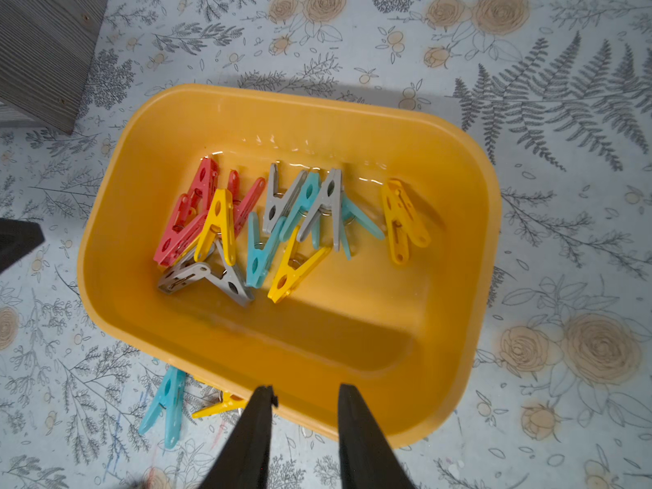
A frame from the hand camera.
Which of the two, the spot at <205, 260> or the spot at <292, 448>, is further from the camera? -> spot at <205, 260>
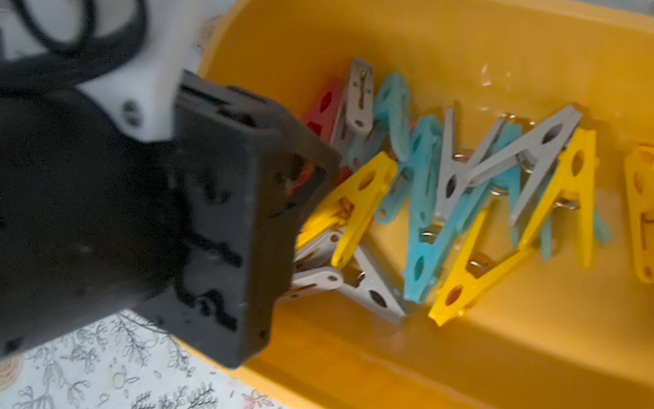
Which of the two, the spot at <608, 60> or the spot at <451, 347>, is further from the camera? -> spot at <451, 347>
